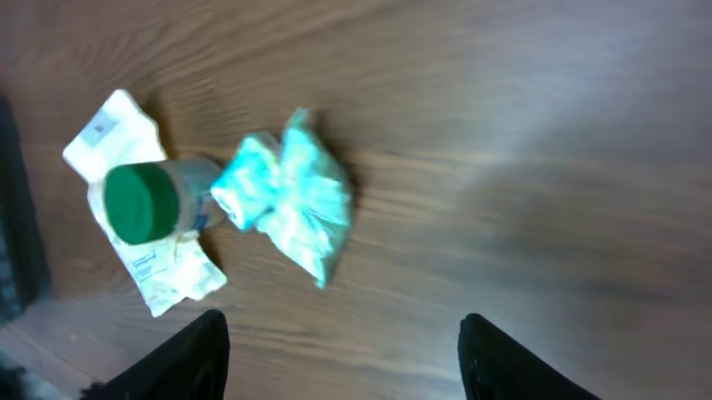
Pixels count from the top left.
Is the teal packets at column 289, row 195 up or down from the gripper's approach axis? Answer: For pointing at the teal packets at column 289, row 195, the required vertical shift in the end effector's frame is down.
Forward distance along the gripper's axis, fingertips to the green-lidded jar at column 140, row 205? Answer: The green-lidded jar at column 140, row 205: 0.178 m.
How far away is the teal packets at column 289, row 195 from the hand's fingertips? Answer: 0.182 m.
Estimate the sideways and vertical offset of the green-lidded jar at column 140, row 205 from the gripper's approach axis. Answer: To center the green-lidded jar at column 140, row 205 on the tool axis, the gripper moves 0.166 m to the left and 0.049 m down.
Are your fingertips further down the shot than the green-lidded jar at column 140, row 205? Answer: Yes.
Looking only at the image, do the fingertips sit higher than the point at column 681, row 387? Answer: Yes.
